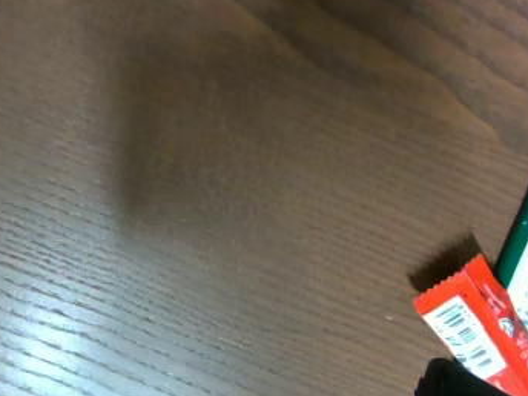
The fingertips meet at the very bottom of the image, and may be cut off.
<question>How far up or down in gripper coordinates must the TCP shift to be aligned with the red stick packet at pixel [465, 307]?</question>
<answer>Down by 45 mm</answer>
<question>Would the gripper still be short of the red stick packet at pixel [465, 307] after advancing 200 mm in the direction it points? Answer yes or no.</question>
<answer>No</answer>
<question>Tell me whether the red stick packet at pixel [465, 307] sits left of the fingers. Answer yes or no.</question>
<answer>No</answer>
